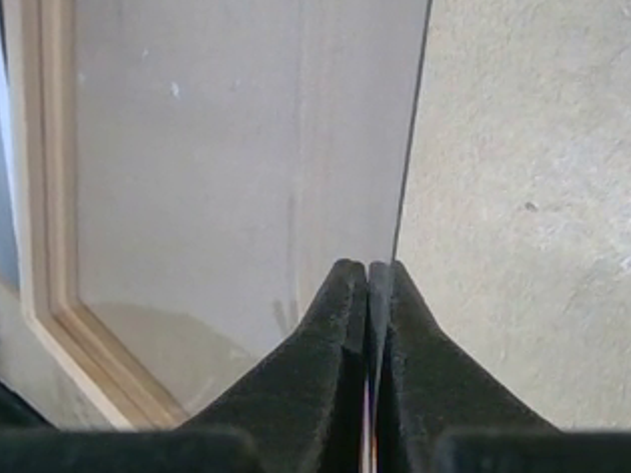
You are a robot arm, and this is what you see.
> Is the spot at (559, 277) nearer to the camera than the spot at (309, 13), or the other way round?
the spot at (559, 277)
